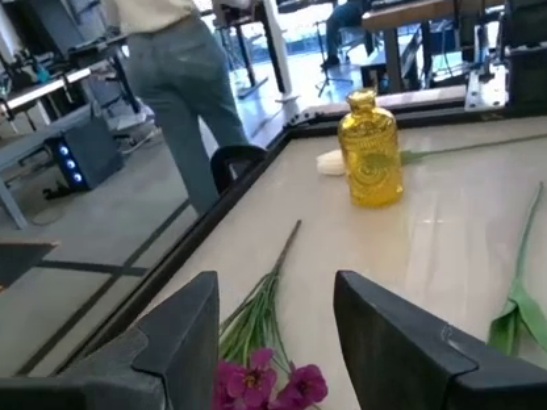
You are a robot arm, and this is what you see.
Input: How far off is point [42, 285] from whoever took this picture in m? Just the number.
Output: 2.35
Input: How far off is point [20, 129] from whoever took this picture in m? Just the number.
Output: 3.81
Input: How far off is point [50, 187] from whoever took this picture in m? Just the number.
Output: 3.90
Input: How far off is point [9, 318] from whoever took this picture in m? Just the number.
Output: 2.11
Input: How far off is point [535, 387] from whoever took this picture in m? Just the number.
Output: 0.04
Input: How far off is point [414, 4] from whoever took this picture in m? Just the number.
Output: 1.66
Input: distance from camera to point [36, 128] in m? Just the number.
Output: 3.85
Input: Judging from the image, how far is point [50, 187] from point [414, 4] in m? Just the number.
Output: 3.52
